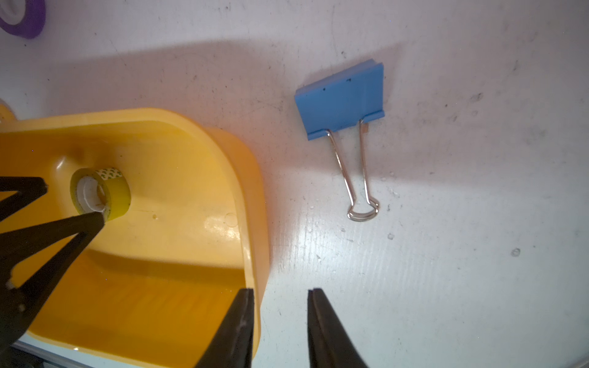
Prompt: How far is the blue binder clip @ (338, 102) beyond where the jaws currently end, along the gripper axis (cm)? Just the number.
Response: 7.1

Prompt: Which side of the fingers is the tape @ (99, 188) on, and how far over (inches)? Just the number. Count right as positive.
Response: -7.1

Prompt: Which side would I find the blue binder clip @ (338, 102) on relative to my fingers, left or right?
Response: right

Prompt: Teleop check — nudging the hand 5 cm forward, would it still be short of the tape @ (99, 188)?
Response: Yes

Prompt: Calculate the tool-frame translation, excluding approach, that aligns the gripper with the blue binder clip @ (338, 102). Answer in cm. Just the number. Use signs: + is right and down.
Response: [3.0, -7.3]

